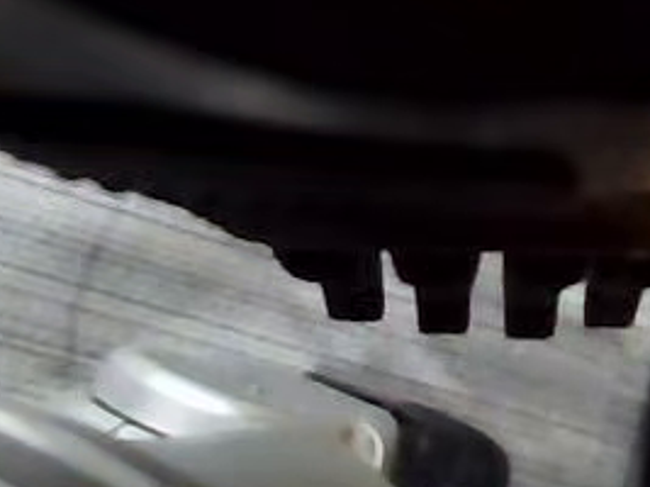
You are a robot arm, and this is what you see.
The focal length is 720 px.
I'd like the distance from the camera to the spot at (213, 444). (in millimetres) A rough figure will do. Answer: Maybe 138 millimetres.
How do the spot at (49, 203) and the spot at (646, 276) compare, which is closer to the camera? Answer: The spot at (646, 276), by the look of it.
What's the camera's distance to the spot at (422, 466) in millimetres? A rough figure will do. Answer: About 560 millimetres.
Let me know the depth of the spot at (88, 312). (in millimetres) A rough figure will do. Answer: Roughly 587 millimetres from the viewpoint.
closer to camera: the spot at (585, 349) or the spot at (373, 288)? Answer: Closer: the spot at (373, 288)
